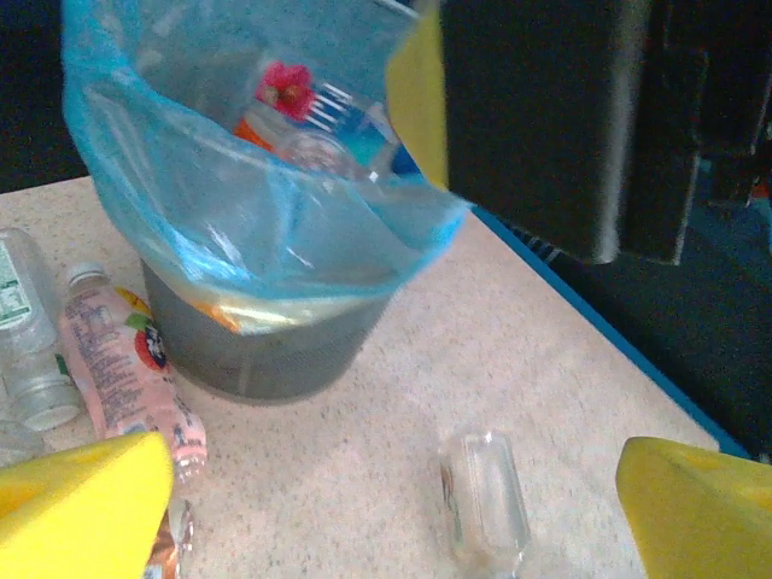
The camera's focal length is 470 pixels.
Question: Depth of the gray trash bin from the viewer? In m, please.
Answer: 0.368 m.

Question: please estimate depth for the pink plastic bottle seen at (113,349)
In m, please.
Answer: 0.356 m.

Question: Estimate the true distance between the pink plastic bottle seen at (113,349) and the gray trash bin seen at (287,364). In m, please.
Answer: 0.132 m.

